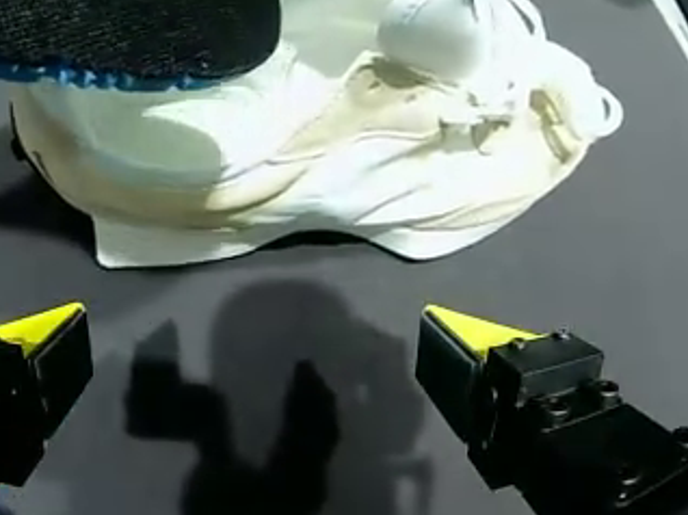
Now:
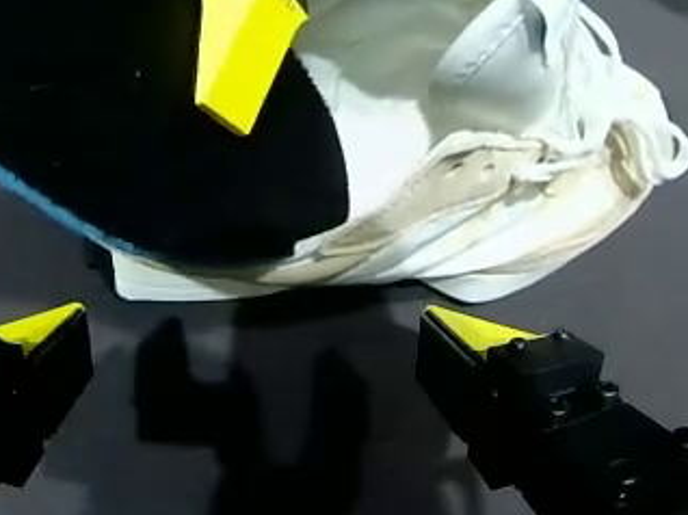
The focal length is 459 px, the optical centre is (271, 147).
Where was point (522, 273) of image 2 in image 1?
[463, 230]
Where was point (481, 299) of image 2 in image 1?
[426, 256]
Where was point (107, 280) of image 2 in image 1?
[88, 250]
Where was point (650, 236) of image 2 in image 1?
[592, 201]
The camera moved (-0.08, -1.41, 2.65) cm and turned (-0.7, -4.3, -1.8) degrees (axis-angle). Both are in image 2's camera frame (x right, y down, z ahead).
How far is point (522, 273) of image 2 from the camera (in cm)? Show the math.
Same point in image 1: (463, 230)
Lens distortion: too large to triangulate
Depth by eye ~ 16.9 cm
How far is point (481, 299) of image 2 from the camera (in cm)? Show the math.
Same point in image 1: (426, 256)
Lens distortion: too large to triangulate
Depth by eye ~ 18.0 cm
